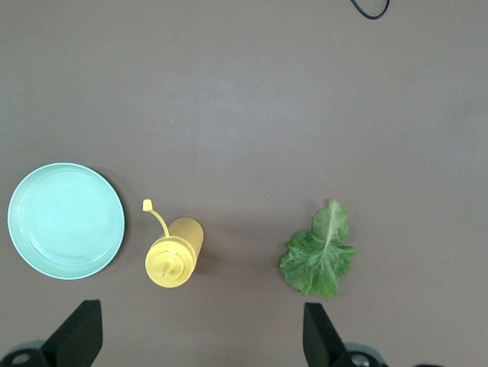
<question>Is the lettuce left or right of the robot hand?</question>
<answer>right</answer>
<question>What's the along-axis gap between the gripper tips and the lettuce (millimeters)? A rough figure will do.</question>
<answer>404 millimeters</answer>
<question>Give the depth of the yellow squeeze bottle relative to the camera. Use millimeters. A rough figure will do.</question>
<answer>425 millimeters</answer>
